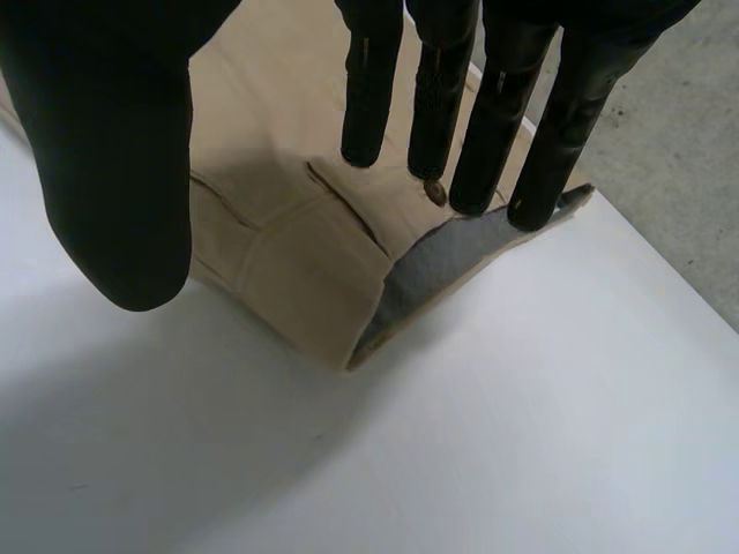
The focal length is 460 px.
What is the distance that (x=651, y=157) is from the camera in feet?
1.742

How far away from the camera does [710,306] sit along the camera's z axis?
0.531 m

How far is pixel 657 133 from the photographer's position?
0.521m

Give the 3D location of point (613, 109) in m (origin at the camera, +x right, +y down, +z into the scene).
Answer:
(0.298, -0.197, 0.542)

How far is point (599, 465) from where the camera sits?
287mm

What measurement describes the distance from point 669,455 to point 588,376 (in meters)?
0.080

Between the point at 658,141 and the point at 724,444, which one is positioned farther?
the point at 658,141

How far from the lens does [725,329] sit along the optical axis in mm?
491

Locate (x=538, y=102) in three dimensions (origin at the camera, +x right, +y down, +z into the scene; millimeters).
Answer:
(225, -223, 589)

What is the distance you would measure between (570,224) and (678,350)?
0.147 m

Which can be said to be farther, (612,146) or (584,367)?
(612,146)

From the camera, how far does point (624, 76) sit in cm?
52.7

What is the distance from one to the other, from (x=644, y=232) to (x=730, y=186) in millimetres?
94

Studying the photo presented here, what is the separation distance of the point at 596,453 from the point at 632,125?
0.415 m

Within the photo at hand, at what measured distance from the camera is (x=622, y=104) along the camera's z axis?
0.535m

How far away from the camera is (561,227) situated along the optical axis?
0.435 m

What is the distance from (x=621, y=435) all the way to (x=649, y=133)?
1.256 feet

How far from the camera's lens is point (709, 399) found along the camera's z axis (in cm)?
37.9

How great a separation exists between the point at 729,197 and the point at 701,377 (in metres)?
0.229

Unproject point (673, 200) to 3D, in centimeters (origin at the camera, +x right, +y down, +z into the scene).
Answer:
(36.1, -8.6, 52.8)

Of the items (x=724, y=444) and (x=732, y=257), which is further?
(x=732, y=257)
